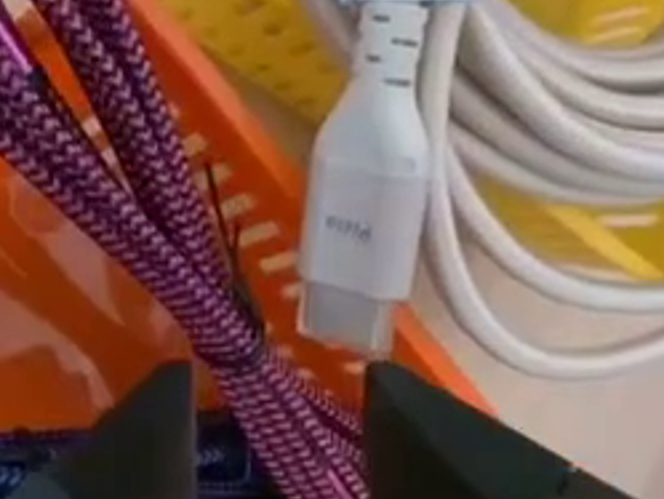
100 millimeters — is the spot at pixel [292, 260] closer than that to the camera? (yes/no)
No
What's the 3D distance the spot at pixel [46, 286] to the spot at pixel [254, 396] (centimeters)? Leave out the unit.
5.8
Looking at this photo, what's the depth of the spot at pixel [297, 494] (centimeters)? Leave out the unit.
16.5
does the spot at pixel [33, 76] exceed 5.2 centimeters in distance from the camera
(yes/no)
Yes
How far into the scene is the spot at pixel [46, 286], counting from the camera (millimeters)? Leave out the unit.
179
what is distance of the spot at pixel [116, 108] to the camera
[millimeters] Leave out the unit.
121
